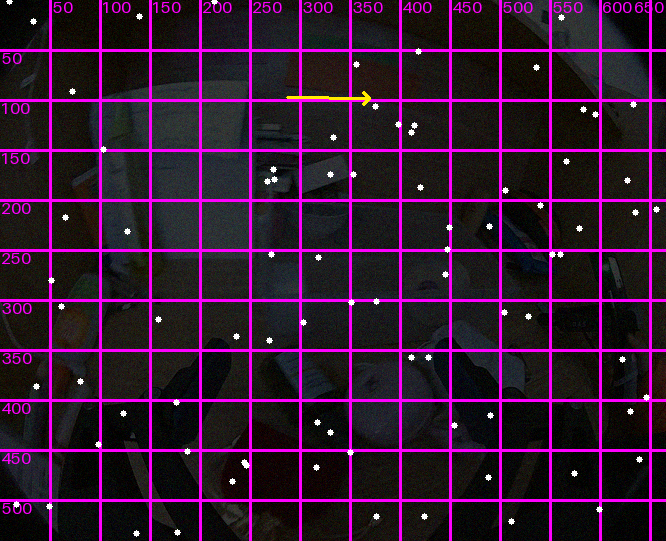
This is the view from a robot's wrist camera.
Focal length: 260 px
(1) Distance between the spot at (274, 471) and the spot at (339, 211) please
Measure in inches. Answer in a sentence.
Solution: As the crow flies, the spot at (274, 471) to the spot at (339, 211) is 10.8 inches.
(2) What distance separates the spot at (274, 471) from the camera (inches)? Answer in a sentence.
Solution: The depth of the spot at (274, 471) is 5.0 inches.
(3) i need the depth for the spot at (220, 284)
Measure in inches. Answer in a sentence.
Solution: The image puts the spot at (220, 284) at a depth of 10.7 inches.
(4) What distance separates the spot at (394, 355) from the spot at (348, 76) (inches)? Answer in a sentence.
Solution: The actual distance between the spot at (394, 355) and the spot at (348, 76) is close to 14.3 inches.
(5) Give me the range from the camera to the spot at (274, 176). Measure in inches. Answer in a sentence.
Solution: The depth of the spot at (274, 176) is 11.0 inches.
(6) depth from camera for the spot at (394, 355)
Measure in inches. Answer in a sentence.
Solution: From where the picture was taken, the spot at (394, 355) is about 9.3 inches away.
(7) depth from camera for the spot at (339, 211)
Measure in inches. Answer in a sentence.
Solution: The image puts the spot at (339, 211) at a depth of 12.1 inches.
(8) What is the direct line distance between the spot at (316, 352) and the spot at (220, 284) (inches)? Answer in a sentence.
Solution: The spot at (220, 284) lies at a distance from the spot at (316, 352) of about 5.4 inches.
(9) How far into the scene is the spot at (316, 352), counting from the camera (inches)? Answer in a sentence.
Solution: Seen from the camera, the spot at (316, 352) lies at a depth of 8.9 inches.
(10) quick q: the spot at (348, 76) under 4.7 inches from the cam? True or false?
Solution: false
